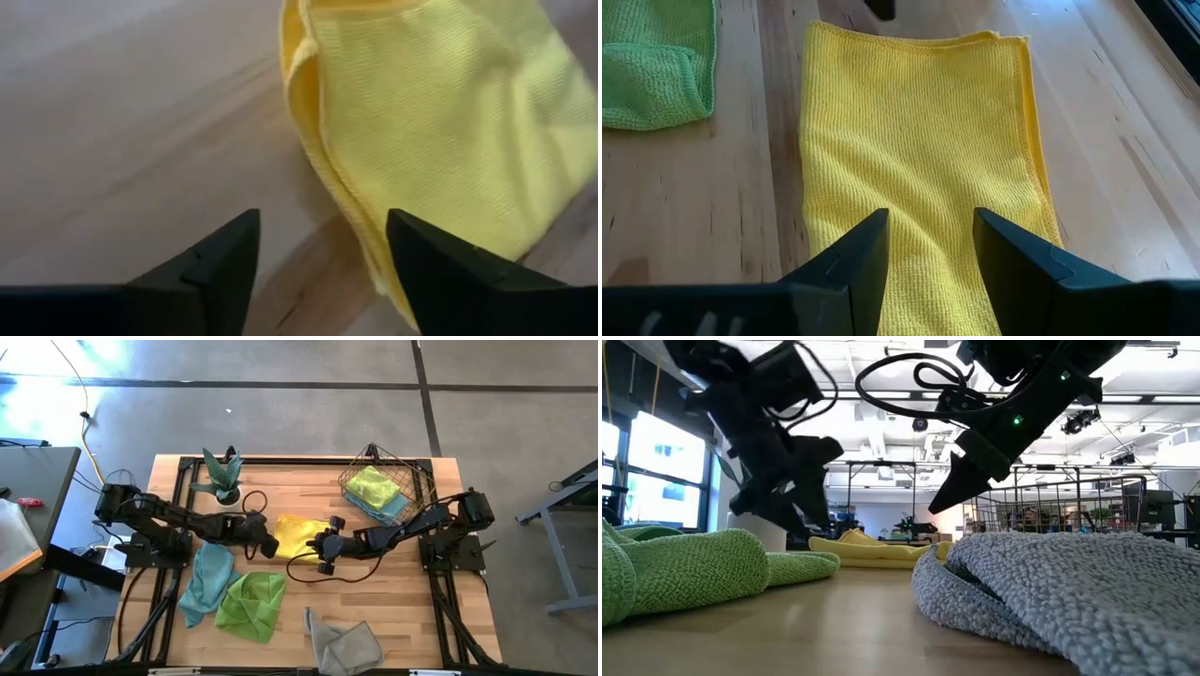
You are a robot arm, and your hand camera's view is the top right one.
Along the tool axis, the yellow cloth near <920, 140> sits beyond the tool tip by 10.4 centimeters.
